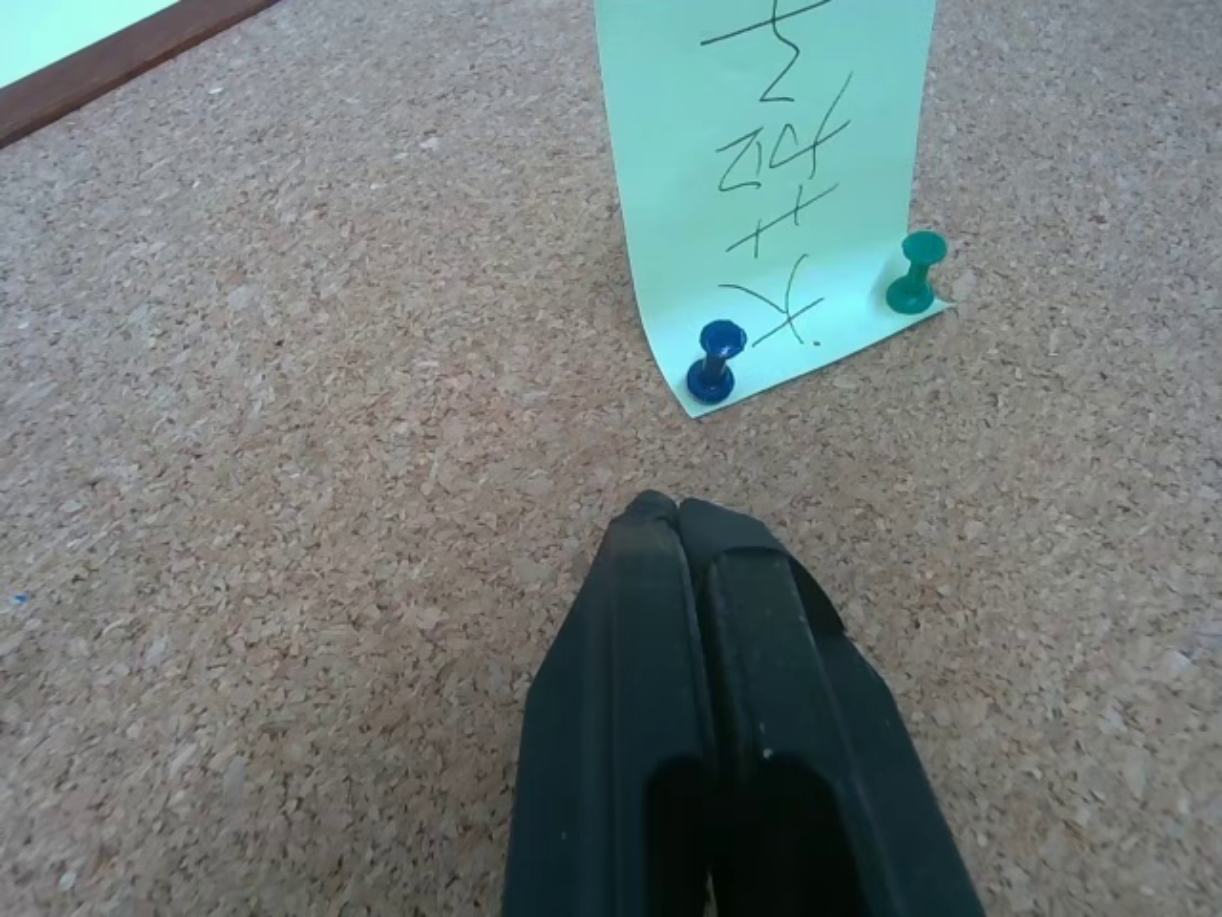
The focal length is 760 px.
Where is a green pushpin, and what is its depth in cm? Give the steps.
Location: (917, 274)
Endpoints: (904, 314), (930, 232)
Span in the image = sqrt((930 - 904)^2 + (314 - 232)^2) = 86 px
Physical span ≈ 1.4 cm
Distance from the camera = focal length * physical span / span in the image = 760 * 1.4 / 86 = 12.4 cm
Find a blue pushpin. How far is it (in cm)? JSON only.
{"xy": [716, 362], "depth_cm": 11.3}
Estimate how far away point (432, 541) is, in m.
0.107
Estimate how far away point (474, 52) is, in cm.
18.0
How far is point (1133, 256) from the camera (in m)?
0.136
